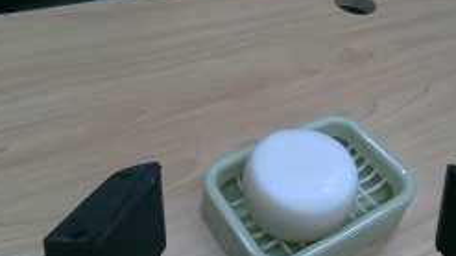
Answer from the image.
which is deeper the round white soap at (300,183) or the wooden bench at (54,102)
the wooden bench

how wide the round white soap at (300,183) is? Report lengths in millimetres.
64 millimetres

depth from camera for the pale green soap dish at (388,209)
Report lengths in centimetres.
24.0 centimetres

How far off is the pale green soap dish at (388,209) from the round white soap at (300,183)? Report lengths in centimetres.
6.1 centimetres

